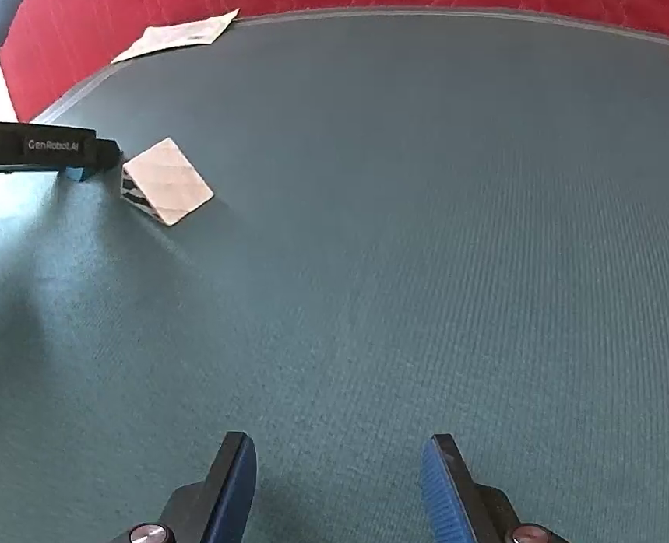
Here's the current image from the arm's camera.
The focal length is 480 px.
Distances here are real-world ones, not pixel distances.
line length pixel (57, 39) to pixel (116, 502) ... 824 millimetres
measured depth of pixel (505, 183) ... 213 millimetres
lens-to-pixel (116, 502) distance ... 123 millimetres
pixel (378, 194) camera range ... 219 millimetres
pixel (38, 267) compared to pixel (441, 92), nearer ... pixel (38, 267)
pixel (124, 251) camera depth ... 215 millimetres
depth of pixel (57, 39) ... 656 millimetres
